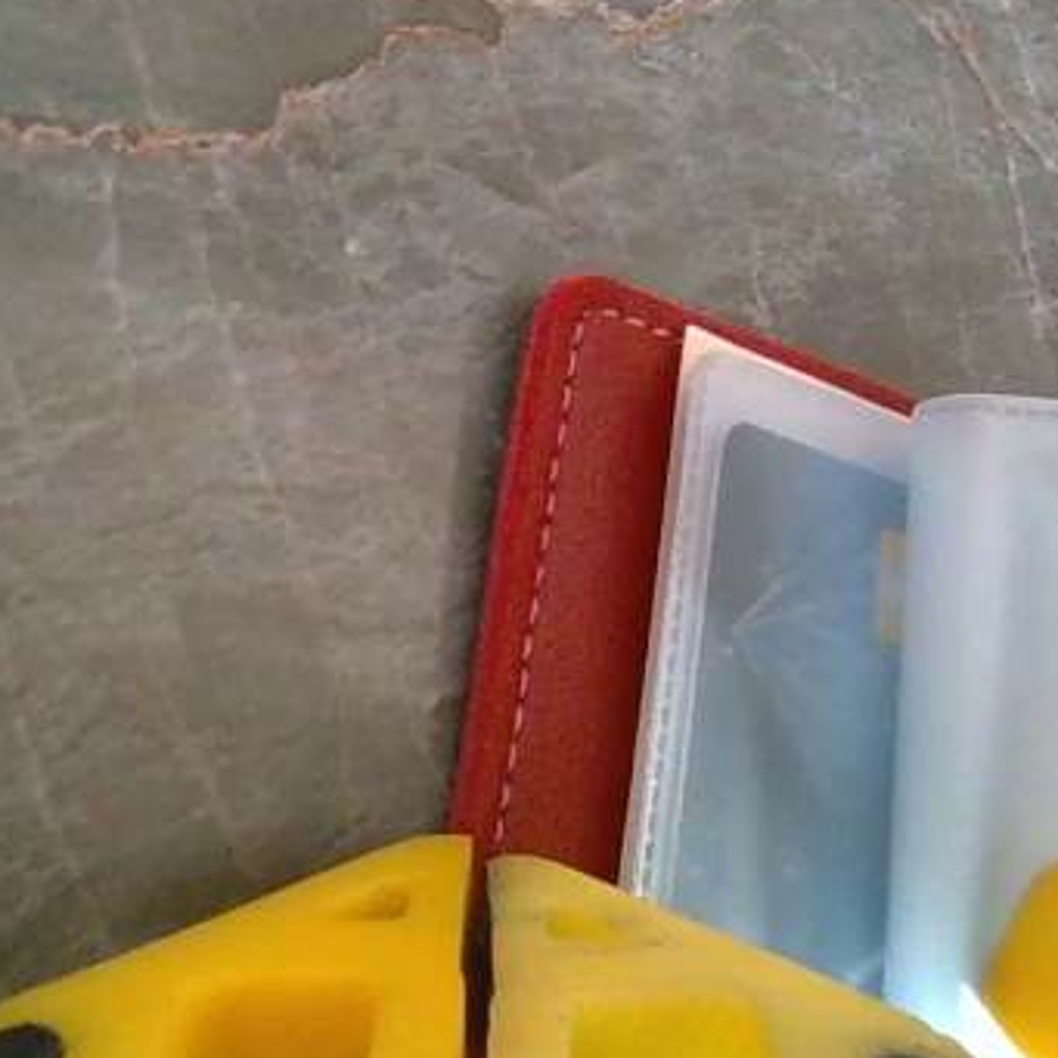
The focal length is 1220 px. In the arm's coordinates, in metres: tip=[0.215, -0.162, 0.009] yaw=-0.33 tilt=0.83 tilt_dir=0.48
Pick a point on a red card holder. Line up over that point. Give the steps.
Red card holder: pixel (566, 569)
Where the gripper would land: (453, 919)
Error right in the picture: about 0.009 m
Error up in the picture: about 0.027 m
Picture right, in the arm's axes = (cos(yaw), sin(yaw)) = (cos(-0.33), sin(-0.33)) = (0.946, -0.324)
Picture up, in the arm's axes = (-sin(yaw), cos(yaw)) = (0.324, 0.946)
Move = error right * picture right + error up * picture up = 0.009 * (0.946, -0.324) + 0.027 * (0.324, 0.946) = (0.017, 0.023) m
Target = tip + move = (0.215, -0.162) + (0.017, 0.023) = (0.232, -0.139) m
Length of the move = sqrt(0.017^2 + 0.023^2) = 0.029 m
Lined up before moving (within 0.02 m)? 0.029 >= 0.02, so no
